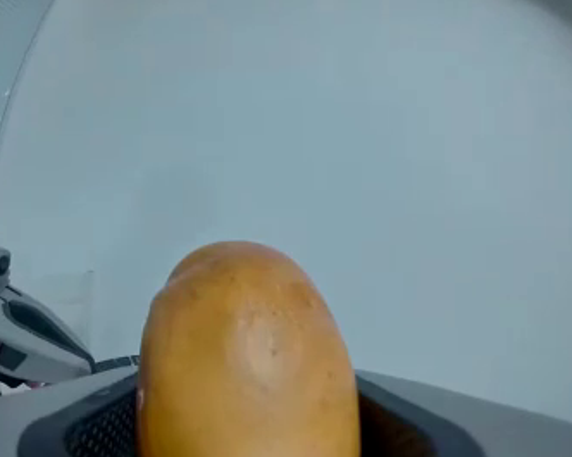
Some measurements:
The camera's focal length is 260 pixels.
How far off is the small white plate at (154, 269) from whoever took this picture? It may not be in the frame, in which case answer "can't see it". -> can't see it
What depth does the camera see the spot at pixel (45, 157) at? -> 92 cm
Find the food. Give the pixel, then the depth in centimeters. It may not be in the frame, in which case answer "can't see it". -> (248, 399), 5 cm
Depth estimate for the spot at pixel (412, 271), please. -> 87 cm
